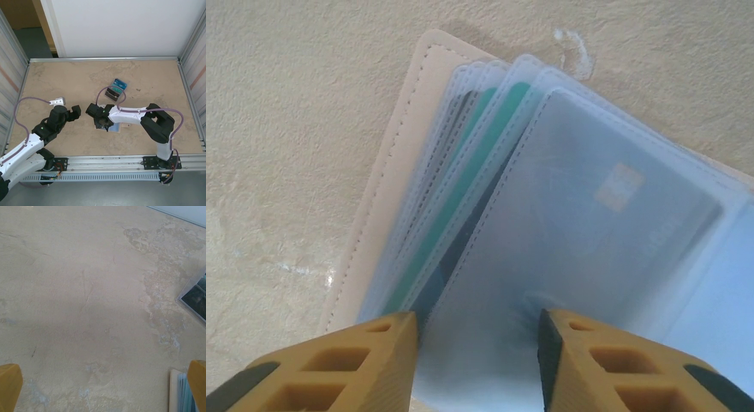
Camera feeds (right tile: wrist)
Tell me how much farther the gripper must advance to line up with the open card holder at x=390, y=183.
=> Approximately 2.3 cm.
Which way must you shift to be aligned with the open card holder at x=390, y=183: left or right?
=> Left.
